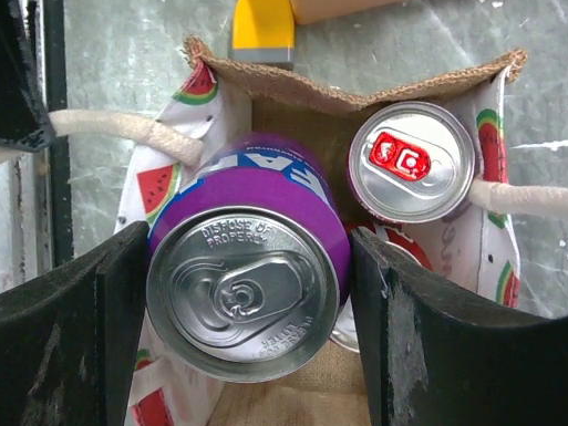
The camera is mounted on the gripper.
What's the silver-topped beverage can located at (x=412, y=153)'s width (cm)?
5.1 centimetres
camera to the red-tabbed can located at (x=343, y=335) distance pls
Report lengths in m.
0.204 metres
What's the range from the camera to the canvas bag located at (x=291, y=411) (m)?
0.243 metres
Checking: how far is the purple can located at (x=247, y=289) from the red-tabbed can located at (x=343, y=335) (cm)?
10.1 centimetres
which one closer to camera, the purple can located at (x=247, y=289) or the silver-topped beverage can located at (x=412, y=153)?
the purple can
